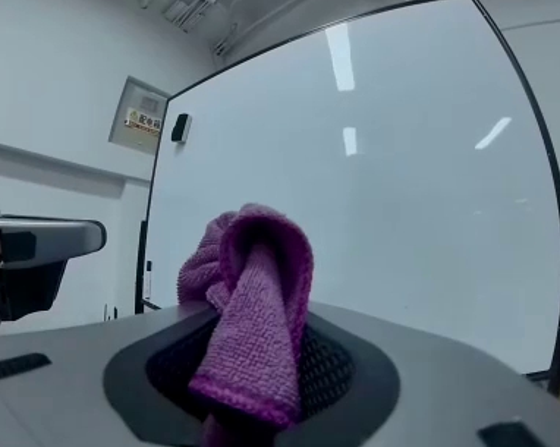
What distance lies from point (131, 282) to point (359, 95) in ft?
5.731

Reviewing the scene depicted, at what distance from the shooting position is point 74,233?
12.5 centimetres

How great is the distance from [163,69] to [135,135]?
25.80 inches

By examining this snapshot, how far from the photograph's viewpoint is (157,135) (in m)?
1.453

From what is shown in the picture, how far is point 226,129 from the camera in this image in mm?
630

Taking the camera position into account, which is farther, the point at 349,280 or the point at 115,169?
the point at 115,169

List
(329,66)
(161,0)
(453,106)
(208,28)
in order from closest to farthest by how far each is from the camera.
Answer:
(453,106) → (329,66) → (161,0) → (208,28)

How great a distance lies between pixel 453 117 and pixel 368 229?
286mm

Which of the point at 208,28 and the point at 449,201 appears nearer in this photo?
the point at 449,201

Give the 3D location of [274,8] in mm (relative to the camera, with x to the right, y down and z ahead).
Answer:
(4, -1996, 1484)

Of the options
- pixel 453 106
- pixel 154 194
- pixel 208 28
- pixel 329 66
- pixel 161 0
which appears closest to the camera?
pixel 453 106

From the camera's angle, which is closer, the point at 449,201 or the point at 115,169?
the point at 449,201

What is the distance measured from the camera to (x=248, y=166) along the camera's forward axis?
0.579 meters

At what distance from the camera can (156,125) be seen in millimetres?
1436

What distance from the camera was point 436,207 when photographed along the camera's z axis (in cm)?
37.2

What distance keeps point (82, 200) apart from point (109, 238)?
325 mm

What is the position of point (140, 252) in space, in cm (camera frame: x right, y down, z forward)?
(-55.4, 13.2, 78.6)

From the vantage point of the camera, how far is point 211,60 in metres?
1.791

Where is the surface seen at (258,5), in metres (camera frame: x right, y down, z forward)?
(-0.149, -2.029, 1.461)

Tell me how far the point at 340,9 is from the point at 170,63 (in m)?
1.470

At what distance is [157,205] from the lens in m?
0.763

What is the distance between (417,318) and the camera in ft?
1.220

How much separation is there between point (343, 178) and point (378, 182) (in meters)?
0.074
